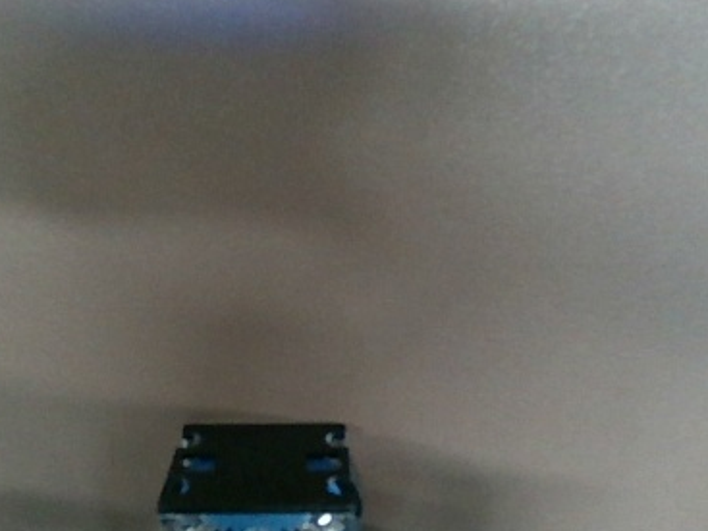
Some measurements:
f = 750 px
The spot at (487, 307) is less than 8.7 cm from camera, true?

no

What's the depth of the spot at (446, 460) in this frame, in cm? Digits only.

15.0

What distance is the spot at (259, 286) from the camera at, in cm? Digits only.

13.5

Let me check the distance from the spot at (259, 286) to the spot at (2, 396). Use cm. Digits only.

5.5

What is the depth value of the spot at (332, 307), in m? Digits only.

0.137

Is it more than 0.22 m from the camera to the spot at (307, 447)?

no

